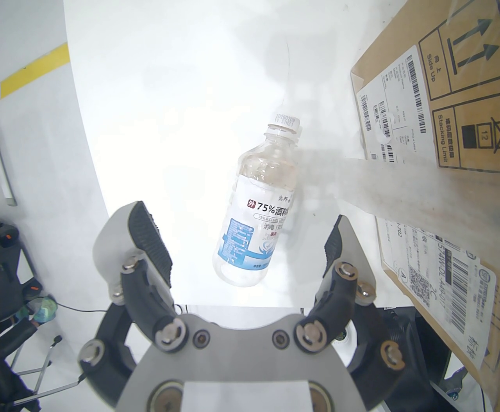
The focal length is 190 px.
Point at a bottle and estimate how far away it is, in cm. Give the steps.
Position in the image: (261, 199)
Endpoints: (237, 285), (283, 114)
Size in pixels = sqrt((283 - 237)**2 + (285 - 114)**2) = 177 px
True size ~ 17.3 cm
Distance from the camera = focal length * true size / size in pixels = 190 * 17.3 / 177 = 18.6 cm
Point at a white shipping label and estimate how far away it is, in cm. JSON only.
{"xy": [429, 272], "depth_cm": 13.3}
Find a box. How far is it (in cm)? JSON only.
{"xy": [426, 83], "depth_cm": 9.3}
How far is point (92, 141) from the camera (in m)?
0.252
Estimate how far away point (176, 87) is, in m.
0.215
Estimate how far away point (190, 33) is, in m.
0.197
